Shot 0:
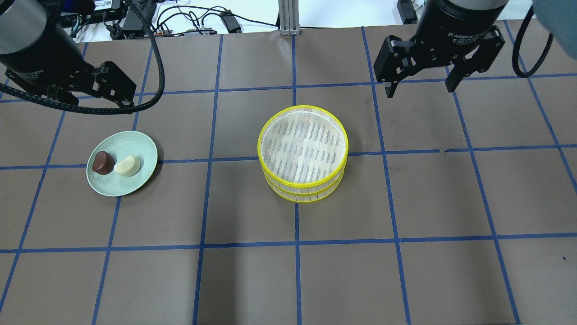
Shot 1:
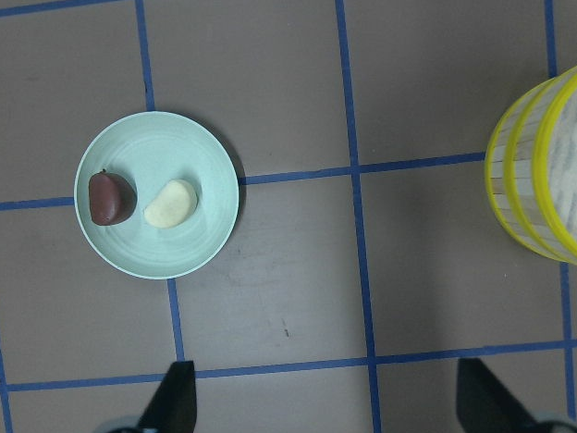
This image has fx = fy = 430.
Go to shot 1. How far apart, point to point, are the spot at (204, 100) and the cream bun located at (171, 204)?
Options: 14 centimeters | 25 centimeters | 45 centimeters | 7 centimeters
14 centimeters
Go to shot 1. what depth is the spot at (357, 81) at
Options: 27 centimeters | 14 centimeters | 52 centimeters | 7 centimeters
52 centimeters
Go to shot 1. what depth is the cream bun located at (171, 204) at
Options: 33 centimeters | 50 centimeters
50 centimeters
